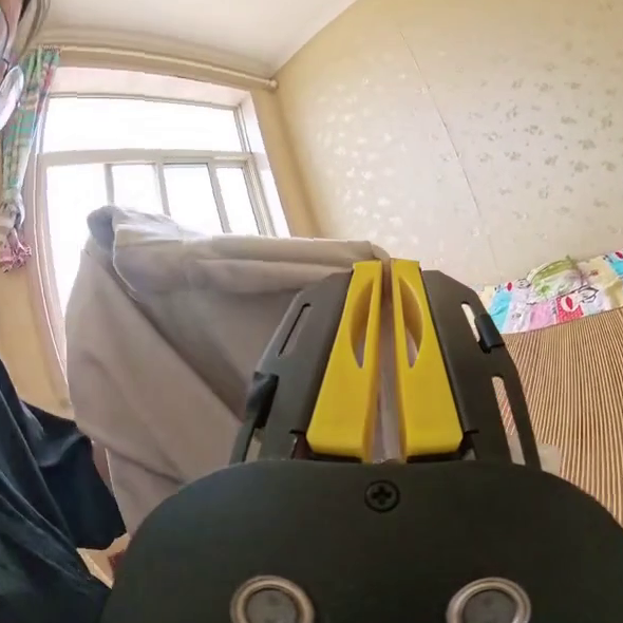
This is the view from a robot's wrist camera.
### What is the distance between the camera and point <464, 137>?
1.83 m

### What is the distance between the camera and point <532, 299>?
1.46 m

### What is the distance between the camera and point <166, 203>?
2.52 m

